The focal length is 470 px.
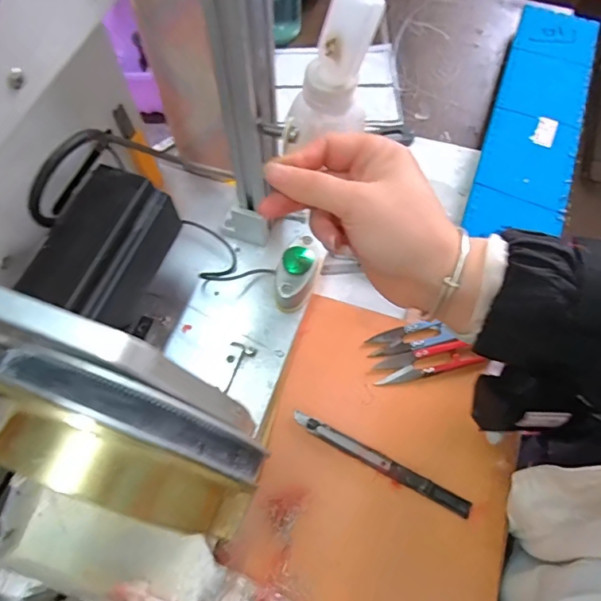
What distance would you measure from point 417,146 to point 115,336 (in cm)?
38.7

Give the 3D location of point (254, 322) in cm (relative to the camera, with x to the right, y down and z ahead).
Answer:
(-3.6, 1.7, 36.6)

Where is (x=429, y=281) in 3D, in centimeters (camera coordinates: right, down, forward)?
(7.3, -1.1, 26.4)

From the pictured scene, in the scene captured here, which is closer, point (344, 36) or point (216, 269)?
point (344, 36)

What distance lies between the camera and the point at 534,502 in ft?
0.955

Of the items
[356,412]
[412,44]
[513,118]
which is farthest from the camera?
[412,44]

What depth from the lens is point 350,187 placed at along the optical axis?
25.9 cm

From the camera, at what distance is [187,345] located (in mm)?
355

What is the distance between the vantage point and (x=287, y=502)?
1.047 ft

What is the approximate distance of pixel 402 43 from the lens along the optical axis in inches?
19.77

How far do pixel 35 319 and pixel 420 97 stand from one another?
17.48 inches

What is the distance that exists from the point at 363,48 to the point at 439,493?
308 mm

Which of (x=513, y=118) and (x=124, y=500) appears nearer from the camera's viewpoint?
(x=124, y=500)

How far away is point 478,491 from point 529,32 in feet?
1.524

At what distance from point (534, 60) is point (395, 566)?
19.02 inches

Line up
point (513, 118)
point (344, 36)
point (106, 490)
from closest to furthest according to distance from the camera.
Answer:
point (106, 490), point (344, 36), point (513, 118)

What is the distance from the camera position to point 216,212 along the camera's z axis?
41.1 cm

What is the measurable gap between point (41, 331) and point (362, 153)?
0.203 metres

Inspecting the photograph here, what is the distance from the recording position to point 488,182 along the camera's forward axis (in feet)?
1.363

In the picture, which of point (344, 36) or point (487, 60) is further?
point (487, 60)

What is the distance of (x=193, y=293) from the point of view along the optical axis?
1.224 feet

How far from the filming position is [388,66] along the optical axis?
1.635 feet

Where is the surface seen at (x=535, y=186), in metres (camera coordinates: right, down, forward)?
(0.208, -0.101, 0.414)
